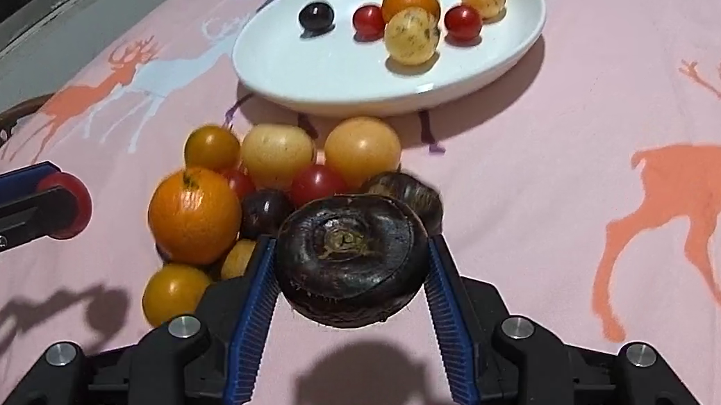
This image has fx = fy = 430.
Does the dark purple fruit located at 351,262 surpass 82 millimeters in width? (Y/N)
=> N.
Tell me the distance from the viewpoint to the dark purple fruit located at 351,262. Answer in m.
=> The camera is 0.106 meters from the dark purple fruit located at 351,262.
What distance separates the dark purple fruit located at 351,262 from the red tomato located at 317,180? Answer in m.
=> ~0.110 meters
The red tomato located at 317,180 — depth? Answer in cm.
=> 21.4 centimeters, roughly.
